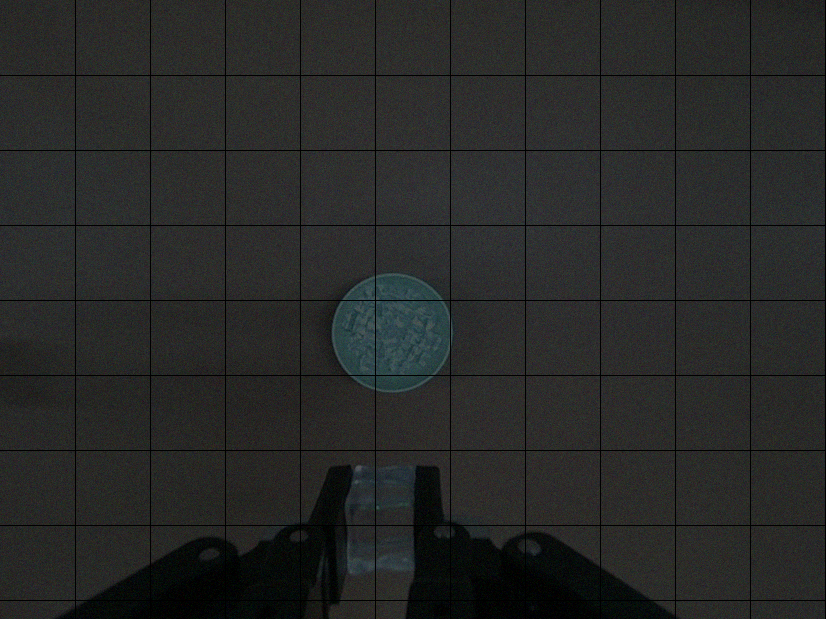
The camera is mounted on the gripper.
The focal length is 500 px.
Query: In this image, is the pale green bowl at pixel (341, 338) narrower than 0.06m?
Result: No.
